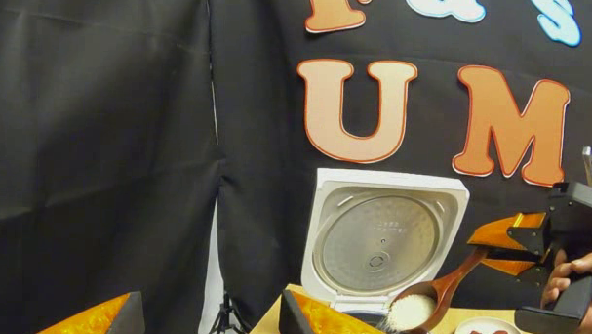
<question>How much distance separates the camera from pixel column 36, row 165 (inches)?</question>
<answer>15.0 inches.</answer>
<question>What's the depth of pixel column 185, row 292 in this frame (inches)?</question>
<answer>37.2 inches.</answer>
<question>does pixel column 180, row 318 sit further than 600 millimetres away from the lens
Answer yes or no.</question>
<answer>Yes.</answer>
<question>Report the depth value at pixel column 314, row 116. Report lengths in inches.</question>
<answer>35.5 inches.</answer>
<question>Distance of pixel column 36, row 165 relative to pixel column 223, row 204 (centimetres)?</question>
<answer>68.4 centimetres.</answer>
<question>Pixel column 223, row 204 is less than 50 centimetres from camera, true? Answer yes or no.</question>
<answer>No.</answer>
